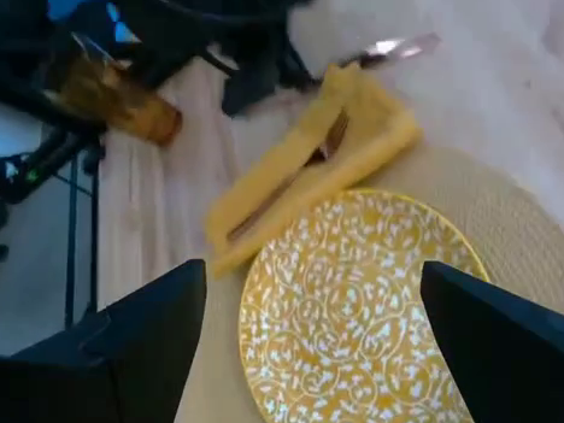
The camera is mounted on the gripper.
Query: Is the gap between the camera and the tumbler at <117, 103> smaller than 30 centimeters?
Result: no
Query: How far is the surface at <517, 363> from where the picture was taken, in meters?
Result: 0.070 meters
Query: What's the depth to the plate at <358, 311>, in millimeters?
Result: 322 millimeters
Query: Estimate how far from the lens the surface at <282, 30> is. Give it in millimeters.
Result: 386 millimeters
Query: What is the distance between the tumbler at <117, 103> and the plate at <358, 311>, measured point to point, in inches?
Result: 15.1 inches
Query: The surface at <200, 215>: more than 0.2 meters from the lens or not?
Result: yes
